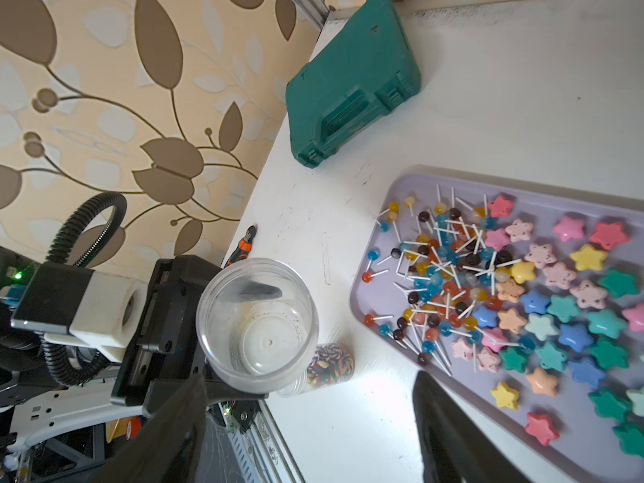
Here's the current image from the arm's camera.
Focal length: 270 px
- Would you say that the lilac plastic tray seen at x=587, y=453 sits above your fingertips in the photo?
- no
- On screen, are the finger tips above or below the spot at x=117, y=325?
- below
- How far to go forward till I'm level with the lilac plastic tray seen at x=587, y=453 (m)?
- 0.069 m
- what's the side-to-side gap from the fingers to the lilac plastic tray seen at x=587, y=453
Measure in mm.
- 243 mm to the right
